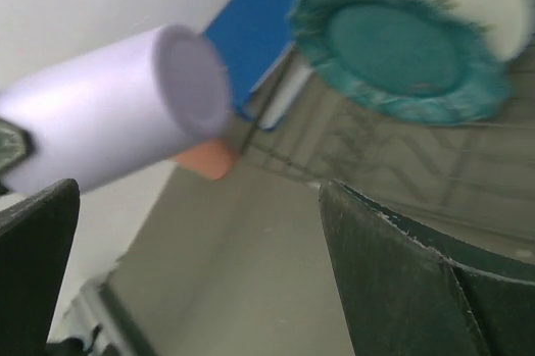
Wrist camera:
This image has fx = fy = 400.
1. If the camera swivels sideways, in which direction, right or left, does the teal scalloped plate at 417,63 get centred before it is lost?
Right
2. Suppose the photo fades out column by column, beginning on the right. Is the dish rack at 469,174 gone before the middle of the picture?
Yes
